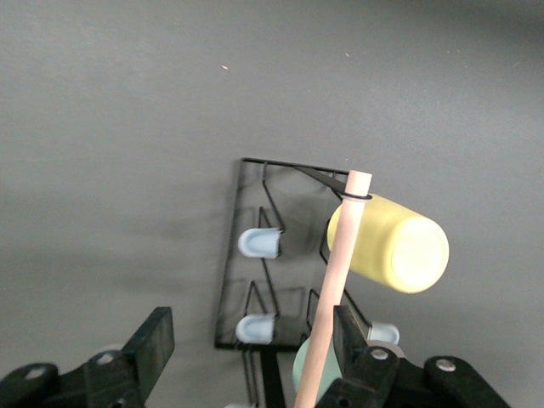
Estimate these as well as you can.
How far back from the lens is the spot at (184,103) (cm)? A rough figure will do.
35 centimeters from the camera.

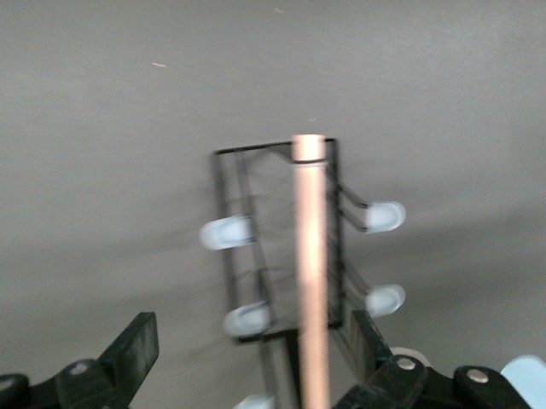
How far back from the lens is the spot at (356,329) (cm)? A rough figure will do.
14 centimeters from the camera.

